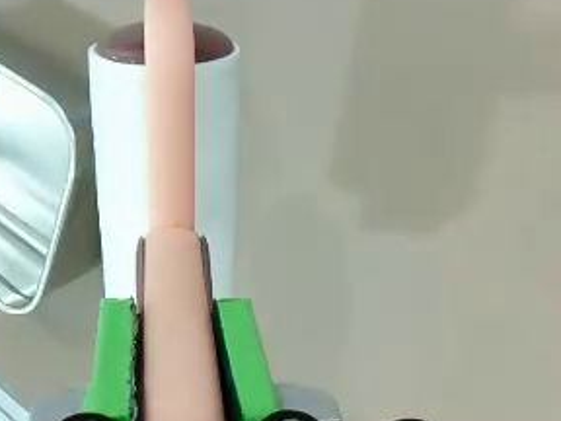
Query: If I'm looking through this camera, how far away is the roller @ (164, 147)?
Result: 16 centimetres
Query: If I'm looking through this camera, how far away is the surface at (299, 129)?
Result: 33 centimetres
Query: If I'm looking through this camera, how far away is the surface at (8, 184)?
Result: 42 centimetres
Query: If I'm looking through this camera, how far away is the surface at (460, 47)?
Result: 29 centimetres
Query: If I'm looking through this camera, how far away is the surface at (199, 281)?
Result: 15 centimetres
